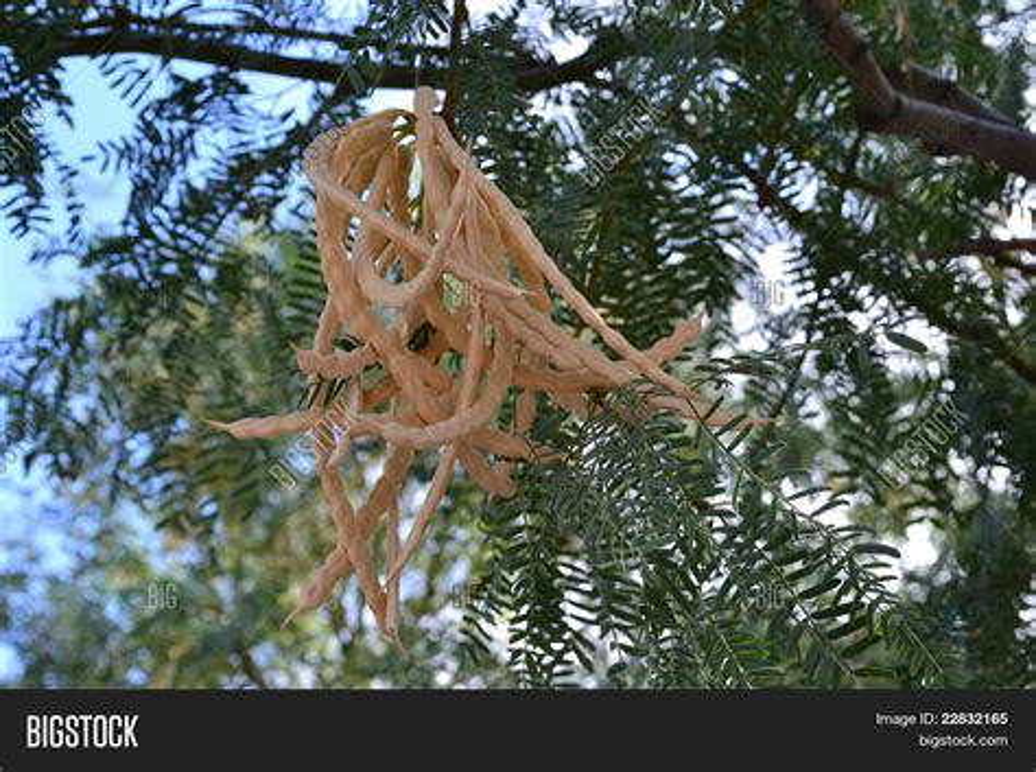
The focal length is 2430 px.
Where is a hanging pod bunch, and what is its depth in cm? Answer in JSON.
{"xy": [471, 333], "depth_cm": 97.3}
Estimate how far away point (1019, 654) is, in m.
1.452
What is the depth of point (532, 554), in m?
1.097
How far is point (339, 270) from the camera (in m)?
0.983
